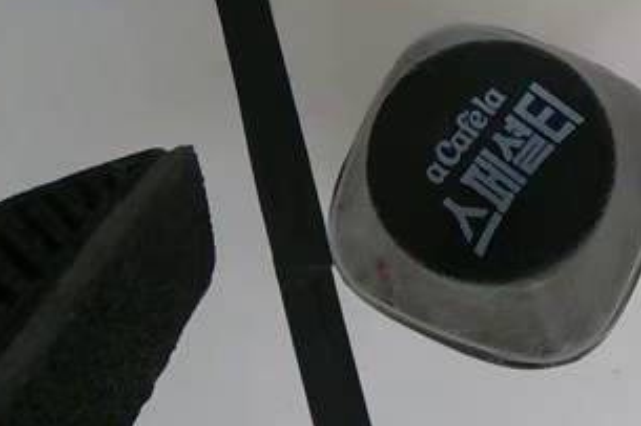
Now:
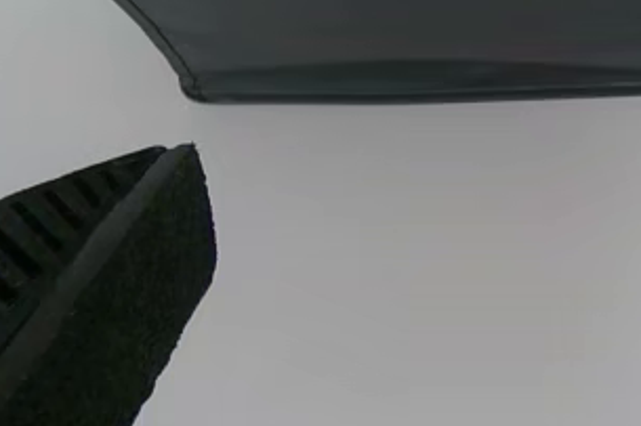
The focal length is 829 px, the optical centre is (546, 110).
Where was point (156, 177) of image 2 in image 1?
on the gripper
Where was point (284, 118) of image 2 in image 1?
out of view
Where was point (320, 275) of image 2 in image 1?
out of view
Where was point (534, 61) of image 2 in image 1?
out of view
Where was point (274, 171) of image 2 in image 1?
out of view
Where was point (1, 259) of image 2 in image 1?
on the gripper
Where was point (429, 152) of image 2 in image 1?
out of view
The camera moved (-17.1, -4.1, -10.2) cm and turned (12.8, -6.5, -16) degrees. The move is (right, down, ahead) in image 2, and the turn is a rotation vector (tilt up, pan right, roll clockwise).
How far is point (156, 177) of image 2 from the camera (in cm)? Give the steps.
In image 1: it moves with the camera, so can't triangulate
Estimated depth ≈ 10.3 cm
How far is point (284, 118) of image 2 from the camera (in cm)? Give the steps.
In image 1: out of view, so can't triangulate
Estimated depth ≈ 44.1 cm
